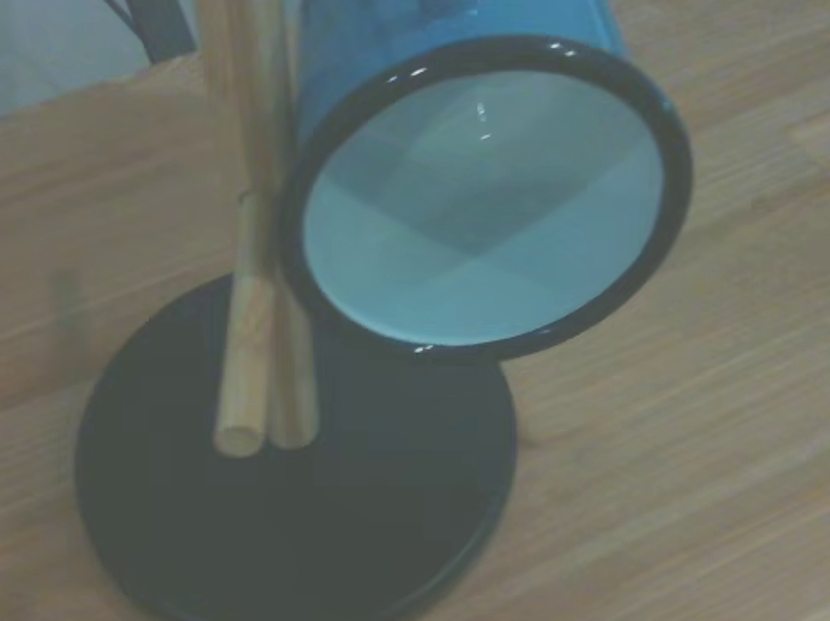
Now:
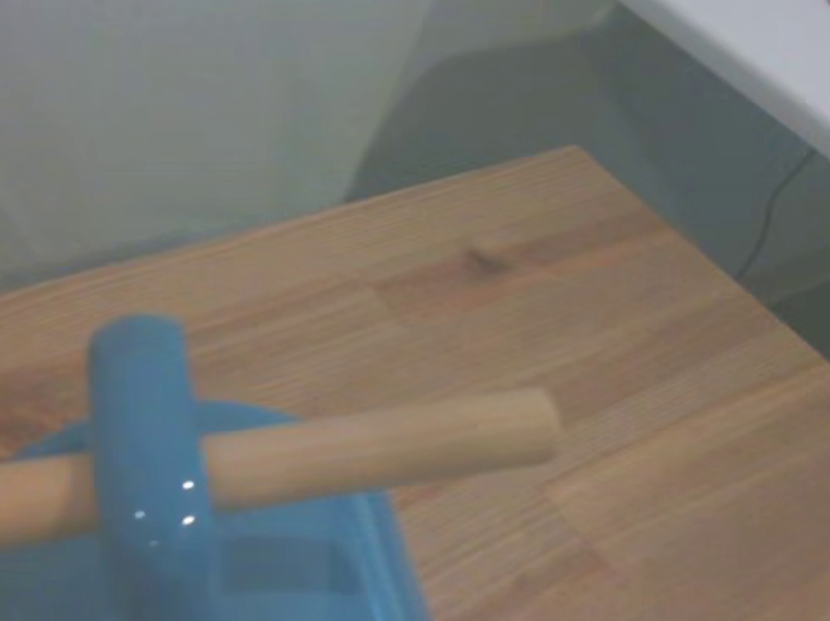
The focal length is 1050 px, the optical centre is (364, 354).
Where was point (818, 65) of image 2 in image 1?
out of view
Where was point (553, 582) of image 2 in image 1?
[788, 201]
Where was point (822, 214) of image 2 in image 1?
out of view
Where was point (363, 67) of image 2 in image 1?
out of view
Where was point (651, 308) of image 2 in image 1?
out of view
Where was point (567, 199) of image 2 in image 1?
out of view
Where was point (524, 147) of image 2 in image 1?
out of view
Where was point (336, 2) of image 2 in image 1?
out of view
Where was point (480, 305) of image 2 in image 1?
out of view
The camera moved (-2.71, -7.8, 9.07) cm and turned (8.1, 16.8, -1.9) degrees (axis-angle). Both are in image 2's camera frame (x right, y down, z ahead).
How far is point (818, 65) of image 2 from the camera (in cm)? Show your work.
Match in image 1: out of view, so can't triangulate
Depth ≈ 69.3 cm
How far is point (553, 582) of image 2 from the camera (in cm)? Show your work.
Match in image 1: (788, 201)
Lens distortion: small
Corrected for the turn = (788, 201) rotated by (-8.1, -16.8, 1.9) degrees = (459, 365)
Parallax in y = 365 - 582 = -217 px
Pixels from centre = 365 - 354 = 11 px
Depth = (focal length · move down - pixels from centre · move ahead) / parallax = (1050 · (-7.8) - 11 · 9.07) / (-217) = (-8190 - 99.77) / (-217) = -8289.77 / (-217) = 38.2 cm
